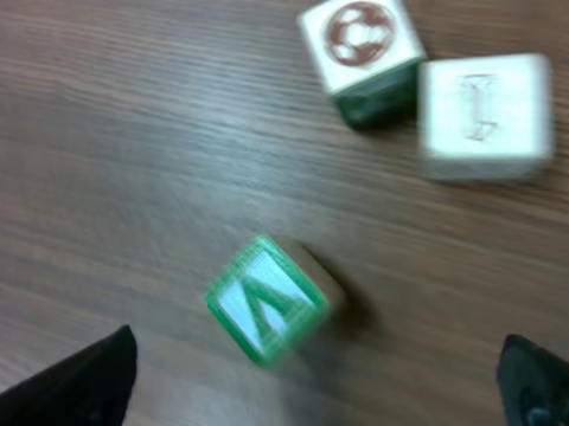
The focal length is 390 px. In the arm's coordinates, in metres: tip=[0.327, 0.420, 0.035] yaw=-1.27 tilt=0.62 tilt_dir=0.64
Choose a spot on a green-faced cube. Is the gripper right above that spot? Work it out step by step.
Green-faced cube: at (268, 295)
Spot straight below the gripper: (347, 327)
Gap right in the picture: about -0.019 m
Gap up in the picture: about 0.013 m
Picture right, in the arm's axes = (cos(yaw), sin(yaw)) = (cos(-1.27), sin(-1.27)) = (0.296, -0.955)
Picture up, in the arm's axes = (-sin(yaw), cos(yaw)) = (0.955, 0.296)
Move = gap right * picture right + gap up * picture up = -0.019 * (0.296, -0.955) + 0.013 * (0.955, 0.296) = (0.007, 0.022) m
Goal = tip + move = (0.327, 0.420) + (0.007, 0.022) = (0.334, 0.442) m
Distance to move = sqrt(0.007^2 + 0.022^2) = 0.023 m
Lined up (within 0.02 m)? 0.023 >= 0.02, so no
